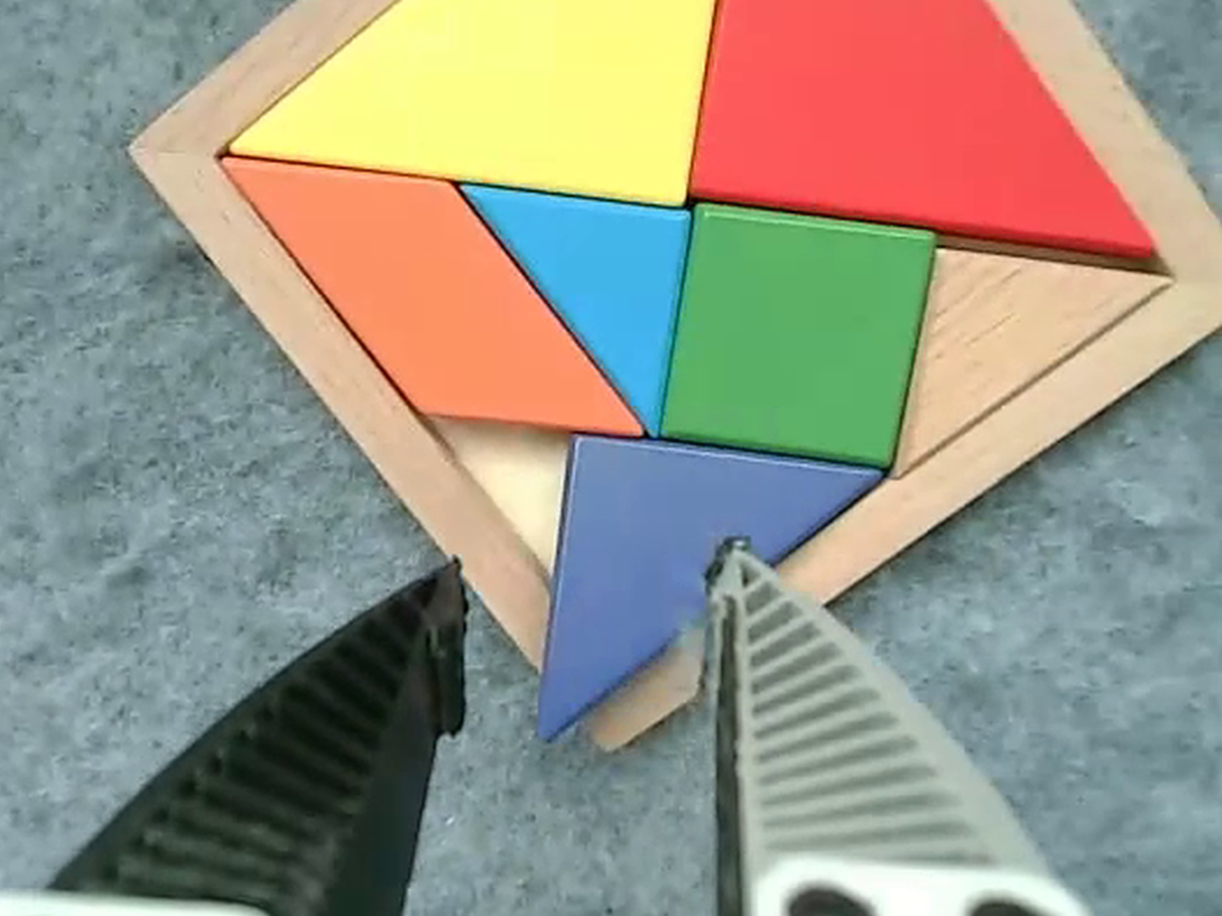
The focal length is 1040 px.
(1) Does the width of the green square exceed 0.09 metres? True or false?
Solution: False.
(2) Distance, the light blue triangle seen at 604,263 to the green square seen at 801,309? Round it.
Solution: 0.03 metres.
(3) Along the viewing direction, how far away is the red triangle seen at 873,93? Round it.
Solution: 0.15 metres.
